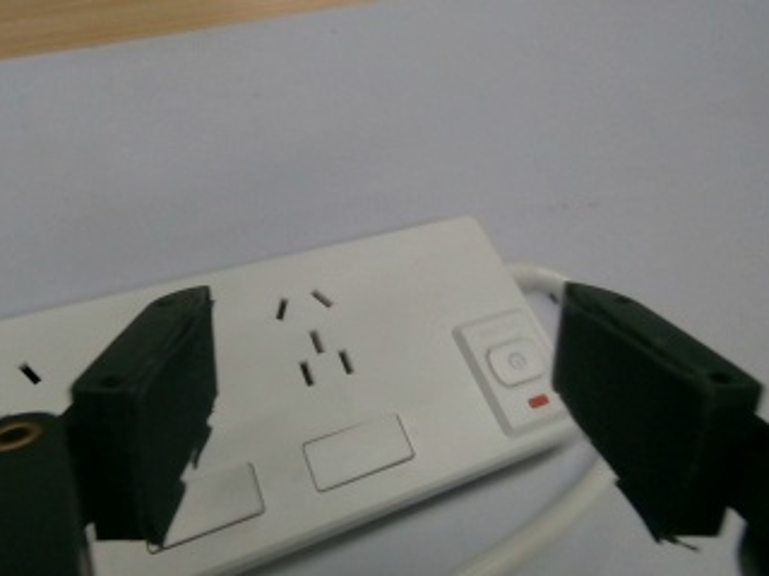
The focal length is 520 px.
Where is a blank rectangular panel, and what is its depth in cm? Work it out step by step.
Pixel: (359, 447)
Endpoints: (311, 468), (404, 435)
Size in pixels = sqrt((404 - 311)^2 + (468 - 435)^2) = 99 px
True size ≈ 2.8 cm
Depth = focal length * true size / size in pixels = 520 * 2.8 / 99 = 14.7 cm
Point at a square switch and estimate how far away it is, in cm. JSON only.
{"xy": [510, 361], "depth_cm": 16.6}
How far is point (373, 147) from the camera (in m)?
0.25
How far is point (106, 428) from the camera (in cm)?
6.6
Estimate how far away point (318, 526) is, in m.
0.14
